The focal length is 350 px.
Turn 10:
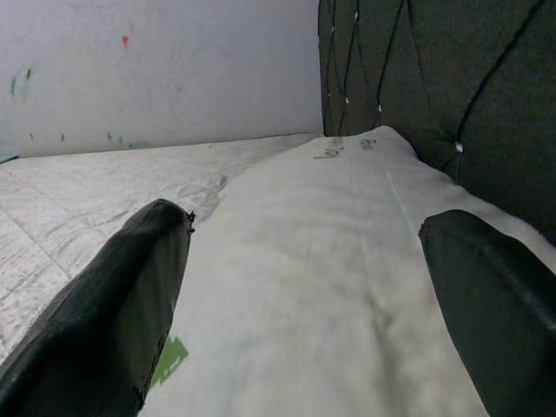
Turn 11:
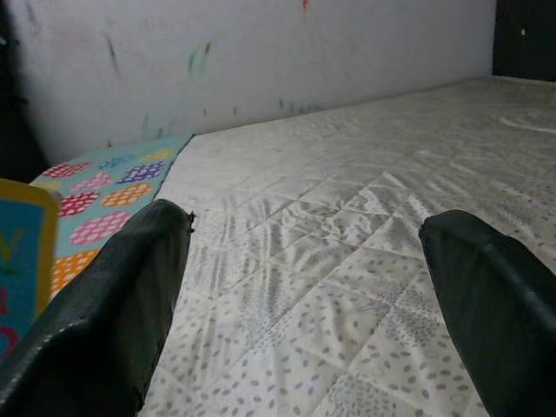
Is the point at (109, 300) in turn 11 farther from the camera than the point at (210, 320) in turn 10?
no
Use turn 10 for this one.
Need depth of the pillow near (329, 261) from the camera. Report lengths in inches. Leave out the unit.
8.5
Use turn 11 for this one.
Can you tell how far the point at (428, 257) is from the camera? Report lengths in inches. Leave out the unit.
4.0
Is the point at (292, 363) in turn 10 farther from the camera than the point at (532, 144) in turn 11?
no
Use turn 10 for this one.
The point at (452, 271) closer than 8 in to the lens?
yes
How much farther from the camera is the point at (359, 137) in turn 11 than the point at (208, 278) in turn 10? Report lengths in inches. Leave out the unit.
28.2
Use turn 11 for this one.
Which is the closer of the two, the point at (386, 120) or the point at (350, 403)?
point at (350, 403)
